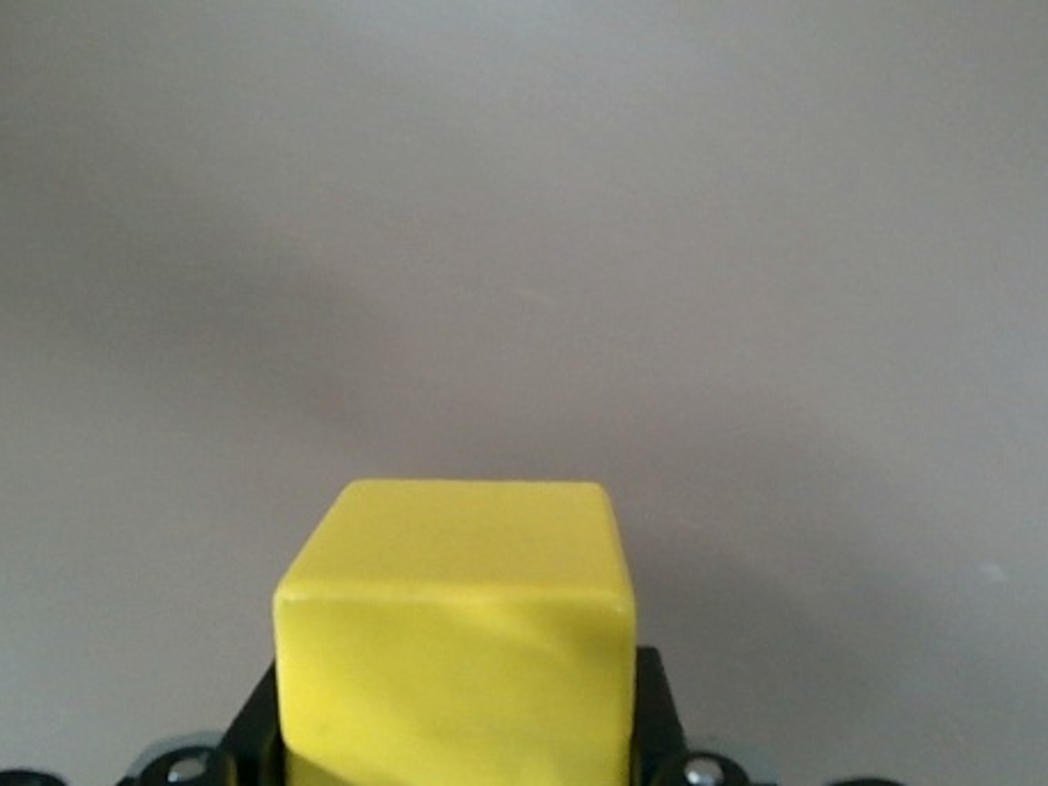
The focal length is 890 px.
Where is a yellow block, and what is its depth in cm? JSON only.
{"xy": [453, 619], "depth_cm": 12.6}
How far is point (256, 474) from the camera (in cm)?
31.6
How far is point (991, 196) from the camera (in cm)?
27.2
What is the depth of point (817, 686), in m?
0.305
